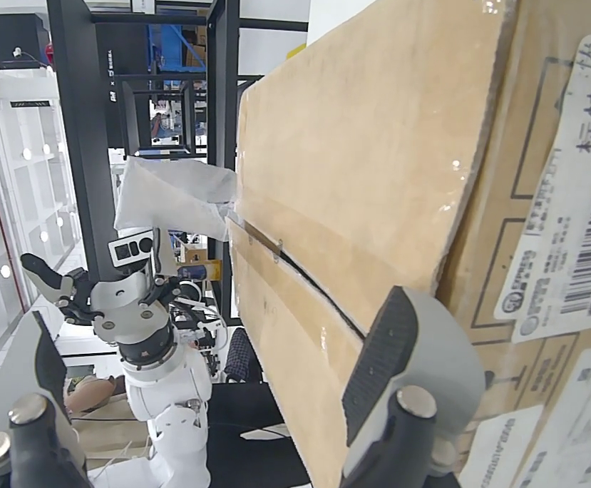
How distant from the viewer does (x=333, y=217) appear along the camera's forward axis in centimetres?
16.4

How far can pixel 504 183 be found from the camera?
10.0 centimetres

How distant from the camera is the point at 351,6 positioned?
18.66 inches

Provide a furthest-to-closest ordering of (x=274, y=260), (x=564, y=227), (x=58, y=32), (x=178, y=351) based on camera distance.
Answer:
(x=58, y=32) → (x=178, y=351) → (x=274, y=260) → (x=564, y=227)

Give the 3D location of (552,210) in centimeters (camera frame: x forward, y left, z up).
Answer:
(10.8, -7.0, 0.9)

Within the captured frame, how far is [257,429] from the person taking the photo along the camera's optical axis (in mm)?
927

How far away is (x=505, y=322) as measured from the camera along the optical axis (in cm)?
11.6

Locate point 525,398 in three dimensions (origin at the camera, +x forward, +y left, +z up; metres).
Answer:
(0.132, -0.082, -0.056)

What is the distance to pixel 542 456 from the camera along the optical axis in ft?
0.495

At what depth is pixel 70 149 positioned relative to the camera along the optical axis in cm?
63.9

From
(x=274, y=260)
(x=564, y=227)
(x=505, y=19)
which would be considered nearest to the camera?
(x=505, y=19)

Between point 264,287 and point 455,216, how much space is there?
0.180 metres

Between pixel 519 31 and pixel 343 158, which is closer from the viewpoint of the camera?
pixel 519 31

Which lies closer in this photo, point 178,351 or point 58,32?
point 178,351

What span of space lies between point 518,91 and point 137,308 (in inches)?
11.76

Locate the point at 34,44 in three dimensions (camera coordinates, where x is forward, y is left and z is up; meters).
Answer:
(3.124, 2.608, 2.041)

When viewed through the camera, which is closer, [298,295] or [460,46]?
[460,46]

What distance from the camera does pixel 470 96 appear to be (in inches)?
3.89

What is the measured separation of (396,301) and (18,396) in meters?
0.099

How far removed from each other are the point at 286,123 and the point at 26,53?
4.387 meters

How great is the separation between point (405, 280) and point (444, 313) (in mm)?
25

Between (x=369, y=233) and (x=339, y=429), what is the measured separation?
3.83 inches

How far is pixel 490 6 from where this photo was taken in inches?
3.58
